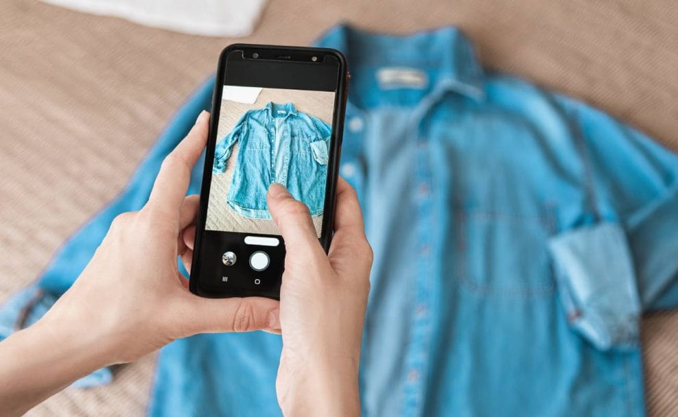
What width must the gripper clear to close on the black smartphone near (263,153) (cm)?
8.5 cm.
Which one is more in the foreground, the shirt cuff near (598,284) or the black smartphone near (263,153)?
The black smartphone.
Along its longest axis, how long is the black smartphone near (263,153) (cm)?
16.6 cm.
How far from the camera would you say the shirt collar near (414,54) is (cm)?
81.1 cm.
